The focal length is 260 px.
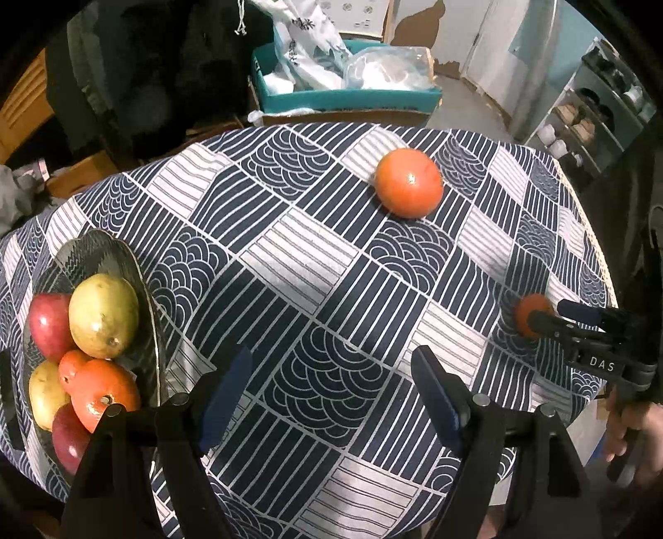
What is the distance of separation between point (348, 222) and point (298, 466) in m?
0.203

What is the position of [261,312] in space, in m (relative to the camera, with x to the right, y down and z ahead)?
(-0.049, 0.023, 0.177)

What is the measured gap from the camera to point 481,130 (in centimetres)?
96.1

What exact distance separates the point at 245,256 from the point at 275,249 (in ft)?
0.085

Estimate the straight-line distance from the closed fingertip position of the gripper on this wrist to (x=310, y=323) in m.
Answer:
0.058

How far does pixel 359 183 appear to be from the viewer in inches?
9.52

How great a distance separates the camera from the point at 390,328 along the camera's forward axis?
0.651 feet

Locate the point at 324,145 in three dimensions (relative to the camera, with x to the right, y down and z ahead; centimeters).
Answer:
(-0.6, -14.0, 23.9)

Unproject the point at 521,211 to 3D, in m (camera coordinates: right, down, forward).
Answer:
(0.269, -0.096, 0.272)

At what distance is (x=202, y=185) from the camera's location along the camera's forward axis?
0.206 meters

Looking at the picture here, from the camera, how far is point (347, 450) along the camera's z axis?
147mm

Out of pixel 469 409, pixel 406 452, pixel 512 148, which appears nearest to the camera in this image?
pixel 469 409

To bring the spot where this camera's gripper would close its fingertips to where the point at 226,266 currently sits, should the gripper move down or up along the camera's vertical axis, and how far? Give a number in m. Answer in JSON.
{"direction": "up", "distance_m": 0.044}

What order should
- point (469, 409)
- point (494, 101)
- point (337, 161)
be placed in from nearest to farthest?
1. point (469, 409)
2. point (337, 161)
3. point (494, 101)

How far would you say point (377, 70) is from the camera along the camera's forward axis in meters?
0.361

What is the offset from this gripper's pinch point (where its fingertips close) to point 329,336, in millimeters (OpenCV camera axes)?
(0, 7, 56)

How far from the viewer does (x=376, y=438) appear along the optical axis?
154 mm

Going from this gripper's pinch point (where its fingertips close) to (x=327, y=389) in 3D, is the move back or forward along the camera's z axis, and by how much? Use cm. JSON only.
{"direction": "forward", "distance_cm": 3.9}

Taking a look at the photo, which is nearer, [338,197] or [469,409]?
[469,409]

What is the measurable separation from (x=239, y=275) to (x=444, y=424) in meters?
0.160

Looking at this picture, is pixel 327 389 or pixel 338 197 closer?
pixel 327 389

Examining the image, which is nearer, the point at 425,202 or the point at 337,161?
the point at 425,202

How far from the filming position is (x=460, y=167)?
0.268 meters

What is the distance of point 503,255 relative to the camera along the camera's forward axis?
245mm

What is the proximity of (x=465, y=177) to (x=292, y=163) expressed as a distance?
0.695ft

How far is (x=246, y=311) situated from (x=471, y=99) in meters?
1.739

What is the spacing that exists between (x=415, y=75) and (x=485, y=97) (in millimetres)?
1418
